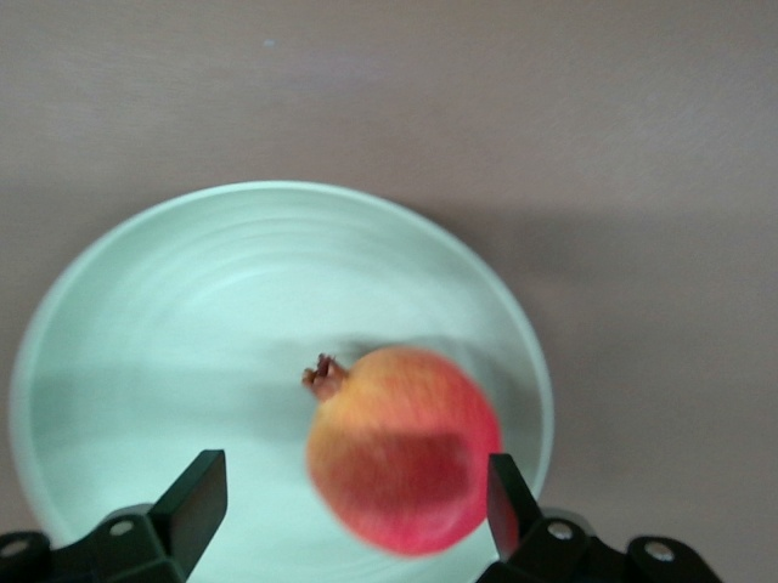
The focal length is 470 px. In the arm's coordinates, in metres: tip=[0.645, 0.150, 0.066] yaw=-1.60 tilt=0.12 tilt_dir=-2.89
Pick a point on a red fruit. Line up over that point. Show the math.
Red fruit: pixel (401, 467)
Going straight down, the gripper lands at: (361, 456)
Error right in the image ≈ 0.014 m
Error up in the image ≈ -0.003 m
Image right, in the arm's axes = (cos(yaw), sin(yaw)) = (cos(-1.60), sin(-1.60)) = (-0.029, -1.000)
Image up, in the arm's axes = (-sin(yaw), cos(yaw)) = (1.000, -0.029)
Move = error right × image right + error up × image up = 0.014 × (-0.029, -1.000) + (-0.003) × (1.000, -0.029) = (-0.003, -0.014) m
New position = tip + move = (0.645, 0.150) + (-0.003, -0.014) = (0.642, 0.136) m
Length of the move = √((-0.003)² + (-0.014)²) = 0.014 m
Already lined up (within 0.02 m)? 0.014 < 0.02, so yes
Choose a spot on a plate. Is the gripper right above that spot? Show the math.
Plate: pixel (157, 316)
Going straight down, the gripper lands at: (361, 456)
Error right in the image ≈ -0.088 m
Error up in the image ≈ 0.040 m
Image right, in the arm's axes = (cos(yaw), sin(yaw)) = (cos(-1.60), sin(-1.60)) = (-0.029, -1.000)
Image up, in the arm's axes = (-sin(yaw), cos(yaw)) = (1.000, -0.029)
Move = error right × image right + error up × image up = -0.088 × (-0.029, -1.000) + 0.040 × (1.000, -0.029) = (0.043, 0.087) m
New position = tip + move = (0.645, 0.150) + (0.043, 0.087) = (0.688, 0.237) m
Length of the move = √(0.043² + 0.087²) = 0.097 m
Lined up (within 0.02 m)? 0.097 ≥ 0.02, so no
